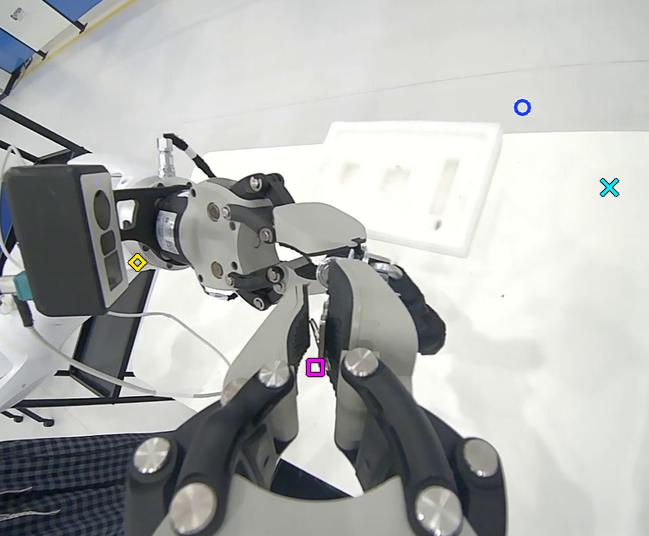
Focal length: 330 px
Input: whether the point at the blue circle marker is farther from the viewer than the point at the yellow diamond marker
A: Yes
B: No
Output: A
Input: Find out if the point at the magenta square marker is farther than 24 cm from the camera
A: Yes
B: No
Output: A
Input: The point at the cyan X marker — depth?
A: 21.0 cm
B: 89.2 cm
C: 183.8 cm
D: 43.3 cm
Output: D
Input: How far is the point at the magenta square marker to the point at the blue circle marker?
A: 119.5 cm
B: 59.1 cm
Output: A
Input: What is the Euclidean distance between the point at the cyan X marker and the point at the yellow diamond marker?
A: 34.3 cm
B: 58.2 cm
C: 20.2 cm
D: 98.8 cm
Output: B
